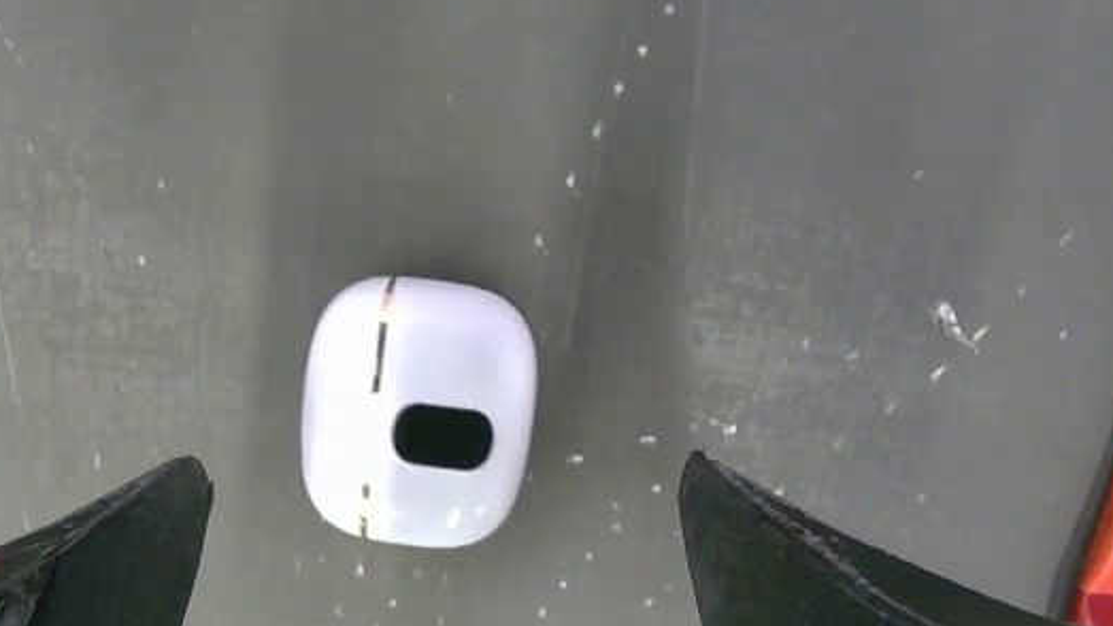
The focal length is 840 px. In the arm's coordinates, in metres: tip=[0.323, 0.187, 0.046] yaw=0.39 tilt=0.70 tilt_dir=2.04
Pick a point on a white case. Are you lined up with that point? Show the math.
White case: pixel (418, 409)
Where the gripper would land if it went straight down: (446, 462)
Offset right in the image ≈ -0.005 m
Offset up in the image ≈ 0.011 m
Image right, in the arm's axes = (cos(yaw), sin(yaw)) = (cos(0.39), sin(0.39)) = (0.925, 0.380)
Image up, in the arm's axes = (-sin(yaw), cos(yaw)) = (-0.380, 0.925)
Move = offset right * image right + offset up * image up = -0.005 * (0.925, 0.380) + 0.011 * (-0.380, 0.925) = (-0.009, 0.008) m
New position = tip + move = (0.323, 0.187) + (-0.009, 0.008) = (0.314, 0.195) m
Length of the move = sqrt((-0.009)^2 + 0.008^2) = 0.012 m
Lined up (within 0.02 m)? 0.012 < 0.02, so yes
